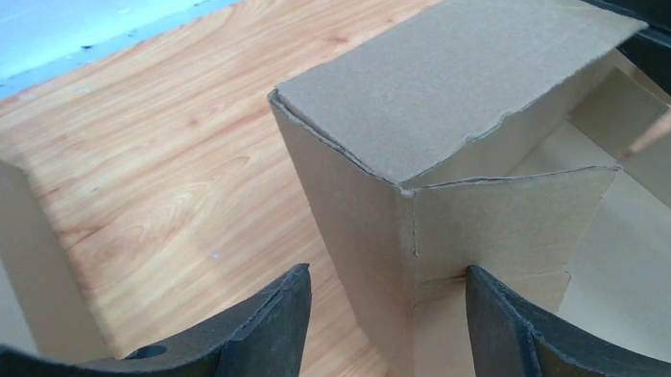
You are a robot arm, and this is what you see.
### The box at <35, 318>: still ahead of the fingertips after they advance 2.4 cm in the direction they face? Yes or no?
No

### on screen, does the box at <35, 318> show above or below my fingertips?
Below

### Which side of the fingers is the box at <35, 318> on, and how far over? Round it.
Left: 18 cm

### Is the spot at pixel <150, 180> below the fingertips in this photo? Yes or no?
No

